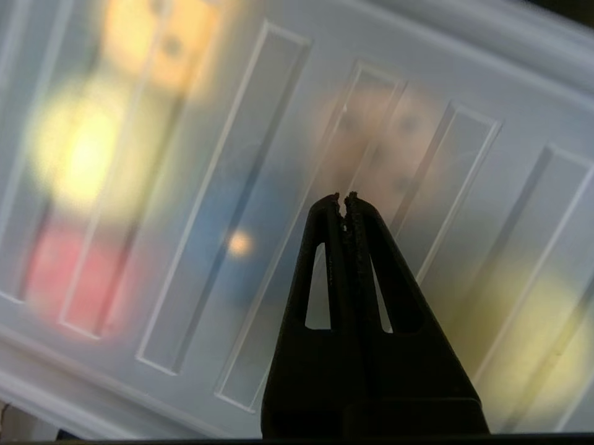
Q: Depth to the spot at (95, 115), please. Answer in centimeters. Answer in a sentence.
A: Relative to the camera, the spot at (95, 115) sits at a depth of 13.3 centimeters.
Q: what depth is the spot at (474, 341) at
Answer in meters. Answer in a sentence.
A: Seen from the camera, the spot at (474, 341) lies at a depth of 0.141 meters.
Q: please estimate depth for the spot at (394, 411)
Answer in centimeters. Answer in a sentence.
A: In camera coordinates, the spot at (394, 411) has a depth of 6.7 centimeters.
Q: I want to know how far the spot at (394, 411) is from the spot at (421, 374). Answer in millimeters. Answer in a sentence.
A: In the real scene, the spot at (394, 411) and the spot at (421, 374) are separated by 10 millimeters, point to point.
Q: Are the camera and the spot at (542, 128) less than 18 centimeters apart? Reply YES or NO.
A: YES
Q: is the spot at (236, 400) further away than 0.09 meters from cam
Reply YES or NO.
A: YES
